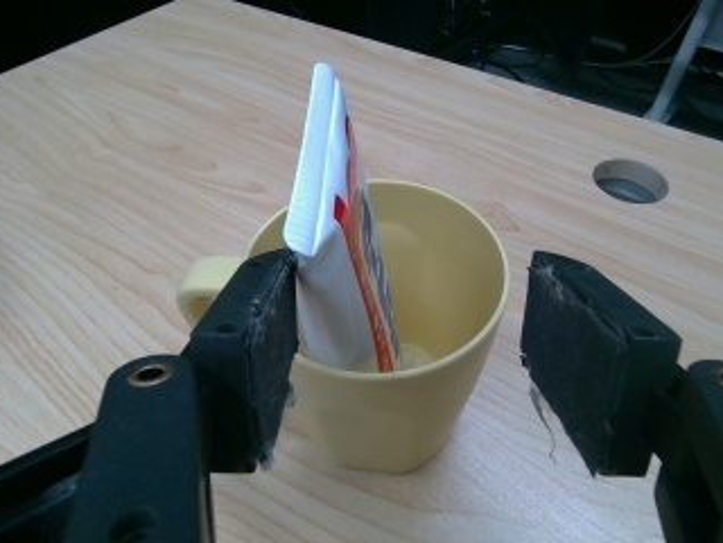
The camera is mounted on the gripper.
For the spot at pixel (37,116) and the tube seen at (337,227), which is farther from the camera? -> The spot at pixel (37,116).
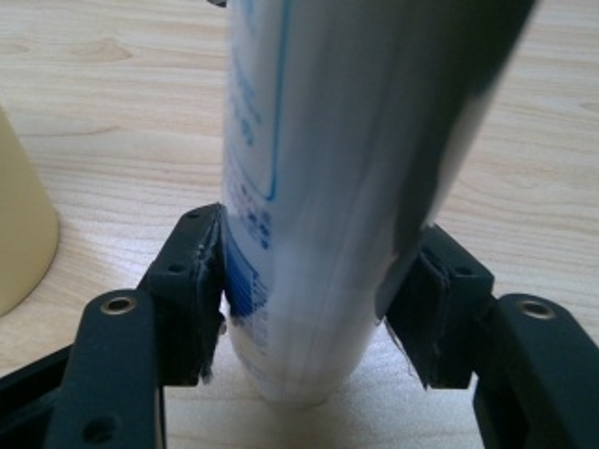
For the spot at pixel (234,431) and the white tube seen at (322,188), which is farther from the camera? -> The spot at pixel (234,431).
